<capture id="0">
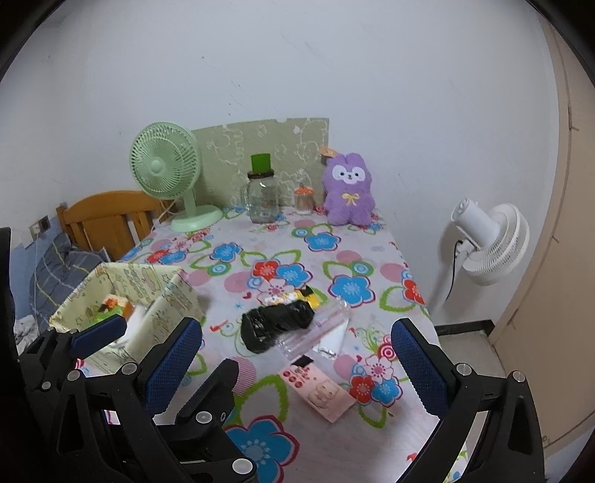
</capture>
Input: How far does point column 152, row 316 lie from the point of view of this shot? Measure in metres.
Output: 0.210 m.
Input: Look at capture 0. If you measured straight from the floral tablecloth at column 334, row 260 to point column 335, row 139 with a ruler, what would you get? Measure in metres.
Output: 0.389 m.
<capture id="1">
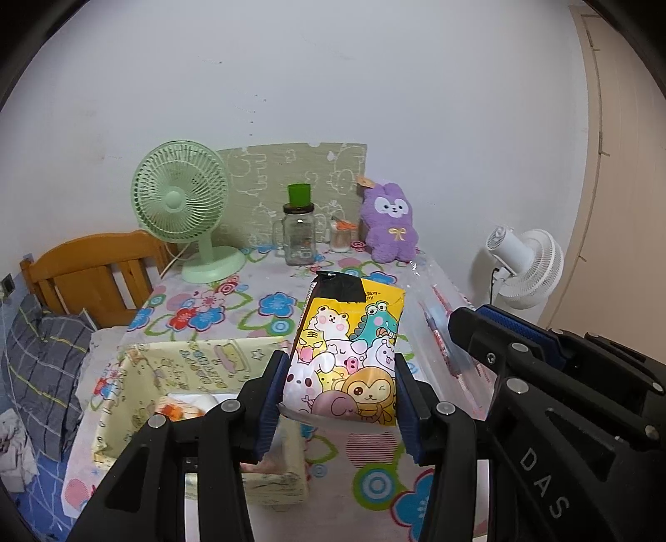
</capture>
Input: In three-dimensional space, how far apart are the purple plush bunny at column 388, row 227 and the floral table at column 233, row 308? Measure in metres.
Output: 0.402 m.
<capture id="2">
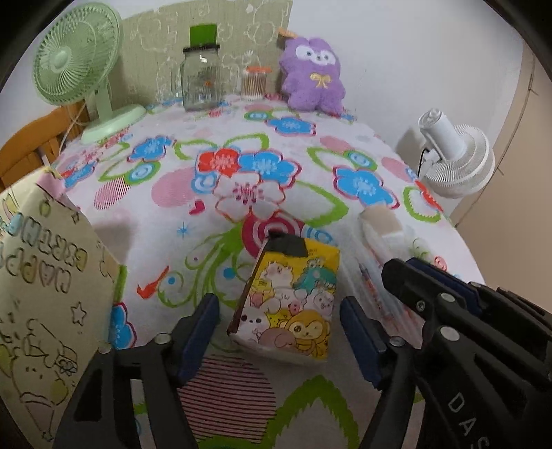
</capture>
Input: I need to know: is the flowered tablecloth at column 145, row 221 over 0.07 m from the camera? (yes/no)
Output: Yes.
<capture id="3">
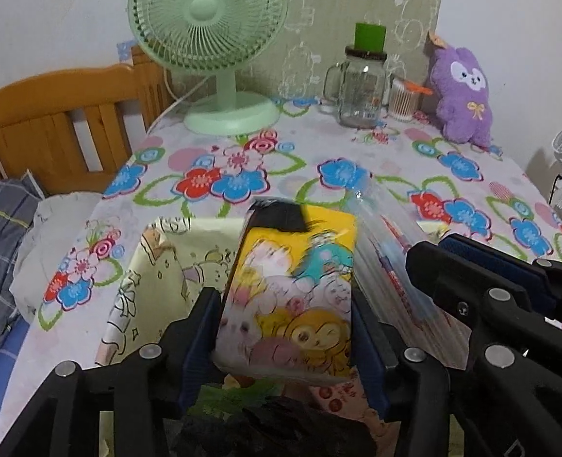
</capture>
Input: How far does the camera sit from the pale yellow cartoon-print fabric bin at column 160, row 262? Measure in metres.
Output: 0.172 m.
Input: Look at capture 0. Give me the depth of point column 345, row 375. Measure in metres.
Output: 0.246 m.
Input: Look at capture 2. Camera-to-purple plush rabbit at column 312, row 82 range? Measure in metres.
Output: 0.327 m.
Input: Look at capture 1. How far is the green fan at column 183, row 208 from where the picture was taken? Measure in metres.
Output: 0.401 m.
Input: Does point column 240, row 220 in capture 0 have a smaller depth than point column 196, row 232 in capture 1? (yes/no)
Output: No.
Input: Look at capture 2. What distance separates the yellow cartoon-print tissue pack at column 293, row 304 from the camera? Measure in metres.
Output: 0.107 m.
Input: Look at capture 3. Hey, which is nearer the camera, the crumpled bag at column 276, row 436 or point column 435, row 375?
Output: Point column 435, row 375.
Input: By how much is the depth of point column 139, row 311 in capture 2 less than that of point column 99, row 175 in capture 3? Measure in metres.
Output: 0.578 m.
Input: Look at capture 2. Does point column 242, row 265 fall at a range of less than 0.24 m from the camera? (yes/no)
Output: Yes.
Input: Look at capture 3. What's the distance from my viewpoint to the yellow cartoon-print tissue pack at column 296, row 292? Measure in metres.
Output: 0.106 m.
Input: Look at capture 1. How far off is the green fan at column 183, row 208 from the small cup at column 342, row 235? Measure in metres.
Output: 0.387 m.
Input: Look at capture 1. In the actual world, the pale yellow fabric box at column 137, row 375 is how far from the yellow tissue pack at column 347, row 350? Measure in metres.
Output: 0.271 m.
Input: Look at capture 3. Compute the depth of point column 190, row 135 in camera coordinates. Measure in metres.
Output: 0.461 m.
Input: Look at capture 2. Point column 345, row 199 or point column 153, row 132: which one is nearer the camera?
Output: Point column 345, row 199.
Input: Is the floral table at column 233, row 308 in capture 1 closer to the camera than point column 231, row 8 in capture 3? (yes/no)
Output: No.
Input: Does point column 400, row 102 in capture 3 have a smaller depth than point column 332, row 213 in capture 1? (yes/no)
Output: Yes.
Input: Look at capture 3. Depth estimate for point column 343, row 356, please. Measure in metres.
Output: 0.095 m.
